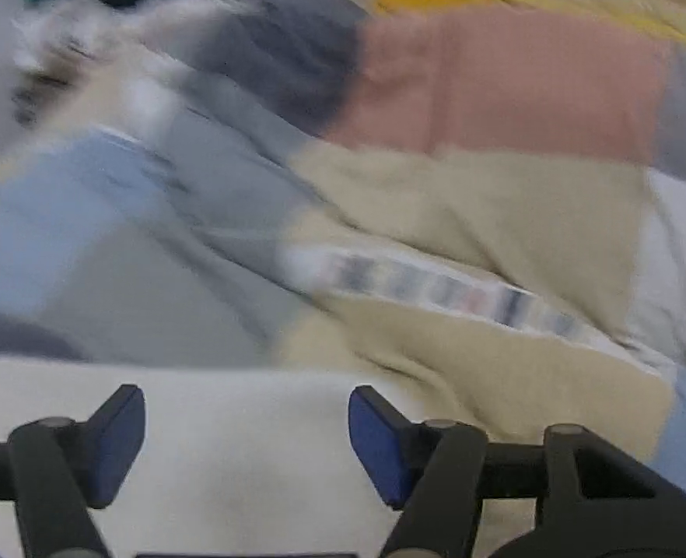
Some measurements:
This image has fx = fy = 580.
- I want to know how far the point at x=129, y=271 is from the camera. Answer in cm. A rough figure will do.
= 34
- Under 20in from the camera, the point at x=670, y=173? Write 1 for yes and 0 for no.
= 1
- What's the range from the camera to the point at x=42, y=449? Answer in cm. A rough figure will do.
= 8
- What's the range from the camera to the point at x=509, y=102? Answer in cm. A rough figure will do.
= 30
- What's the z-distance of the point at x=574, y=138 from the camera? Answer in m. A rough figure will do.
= 0.27
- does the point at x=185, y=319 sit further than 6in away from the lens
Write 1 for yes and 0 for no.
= 1
